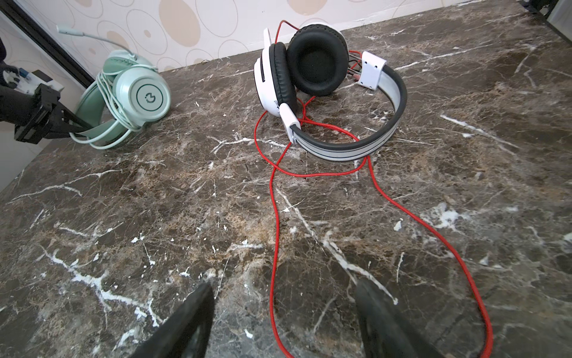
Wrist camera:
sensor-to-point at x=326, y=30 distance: 28 cm.
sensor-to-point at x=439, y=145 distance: 25 cm.
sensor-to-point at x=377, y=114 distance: 30 cm.
